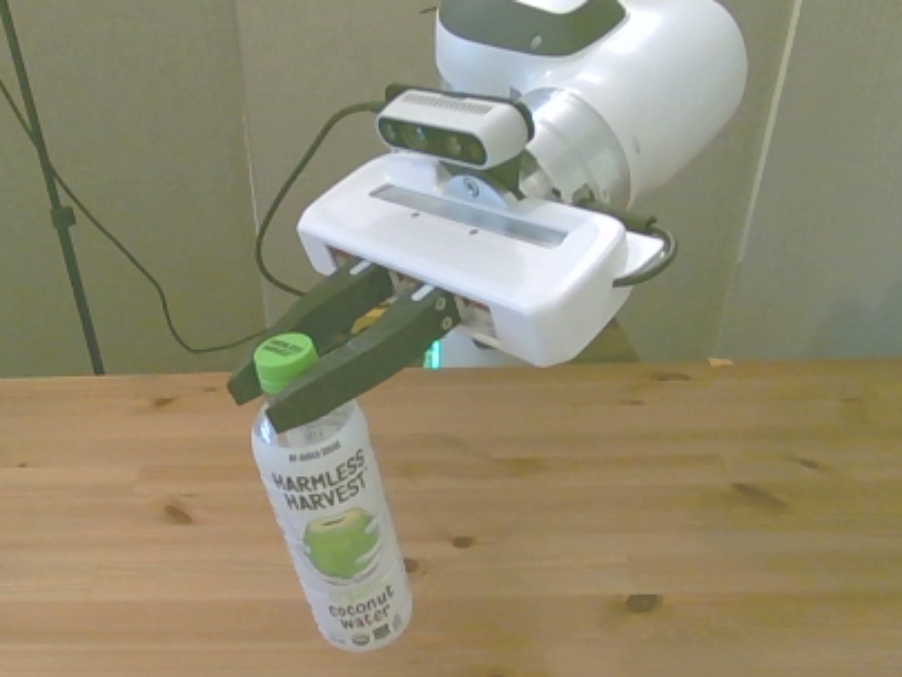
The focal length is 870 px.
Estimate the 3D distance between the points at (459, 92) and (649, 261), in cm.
19.0
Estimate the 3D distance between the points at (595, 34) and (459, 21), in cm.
7.6
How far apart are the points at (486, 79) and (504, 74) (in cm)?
1.3
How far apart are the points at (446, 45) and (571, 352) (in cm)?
22.5
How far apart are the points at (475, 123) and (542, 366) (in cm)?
15.7
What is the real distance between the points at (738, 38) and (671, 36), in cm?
4.6
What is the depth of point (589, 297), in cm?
38.0
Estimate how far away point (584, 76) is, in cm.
45.9
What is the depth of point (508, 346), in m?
0.40
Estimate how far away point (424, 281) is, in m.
0.42
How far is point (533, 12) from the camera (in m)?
0.47
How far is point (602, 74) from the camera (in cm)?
45.7
